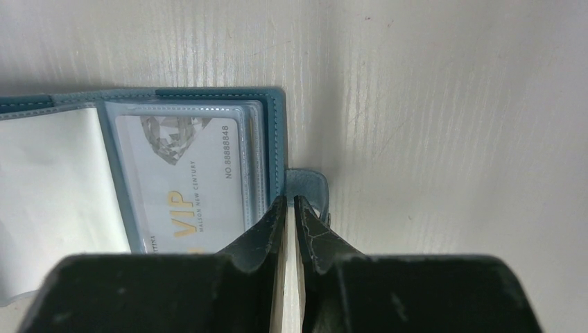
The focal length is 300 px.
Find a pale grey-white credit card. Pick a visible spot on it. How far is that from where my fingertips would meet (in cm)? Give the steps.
Where the fingertips would meet: at (289, 201), depth ≈ 15.0 cm
Pale grey-white credit card: at (180, 159), depth ≈ 13.5 cm
Ahead = object depth - fingertip depth = 13.5 - 15.0 = -1.5 cm
Right of the fingertips ≈ -4.9 cm
Down from the fingertips ≈ -2.0 cm
Straight-line distance = √(ahead² + right² + down²) = √((-1.5)² + (-4.9)² + (-2.0)²) = 5.5 cm
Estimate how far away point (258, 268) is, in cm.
6.2
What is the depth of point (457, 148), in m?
0.144
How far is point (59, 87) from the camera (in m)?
0.138
